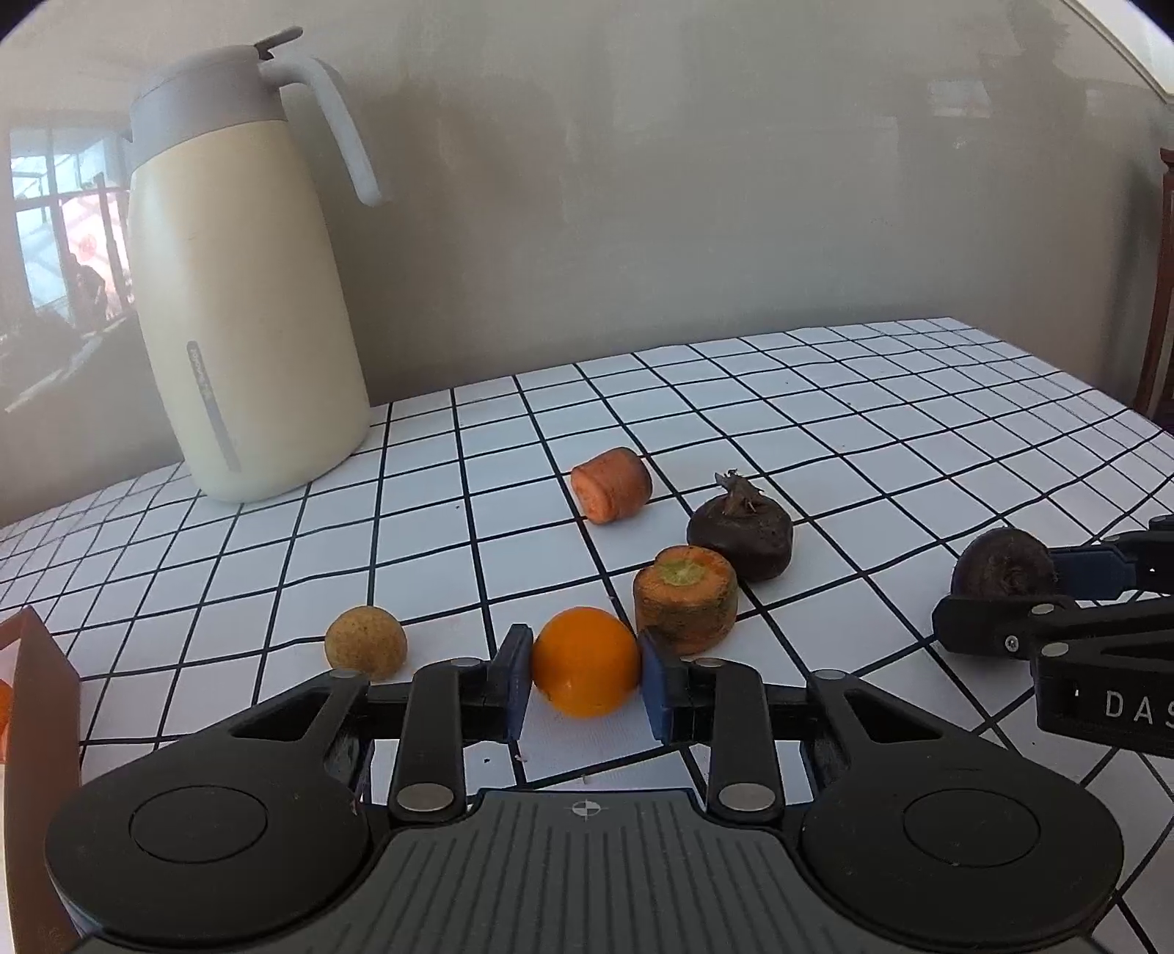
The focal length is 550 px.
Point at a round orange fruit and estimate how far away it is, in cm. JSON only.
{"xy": [585, 661], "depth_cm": 13.5}
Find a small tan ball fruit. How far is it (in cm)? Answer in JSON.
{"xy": [365, 641], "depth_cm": 16.5}
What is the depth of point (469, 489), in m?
0.28
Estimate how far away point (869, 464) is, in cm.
26.0
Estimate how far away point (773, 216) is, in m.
0.41
